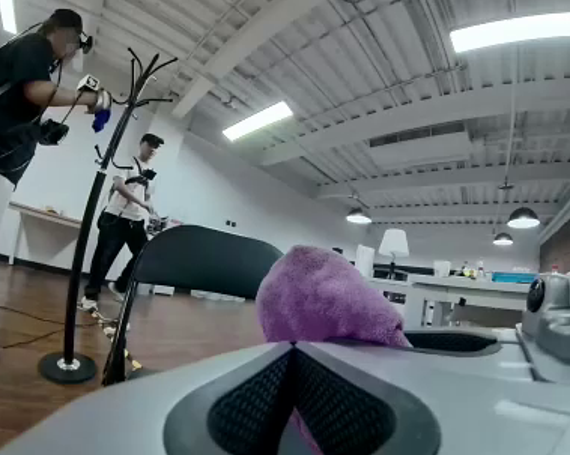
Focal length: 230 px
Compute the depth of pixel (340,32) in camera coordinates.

1.816 metres

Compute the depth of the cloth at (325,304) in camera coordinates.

0.122 metres

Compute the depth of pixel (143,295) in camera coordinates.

2.599 metres

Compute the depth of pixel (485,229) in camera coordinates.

4.165 metres

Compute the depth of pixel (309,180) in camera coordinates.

5.247 metres

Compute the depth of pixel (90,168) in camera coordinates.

2.398 metres

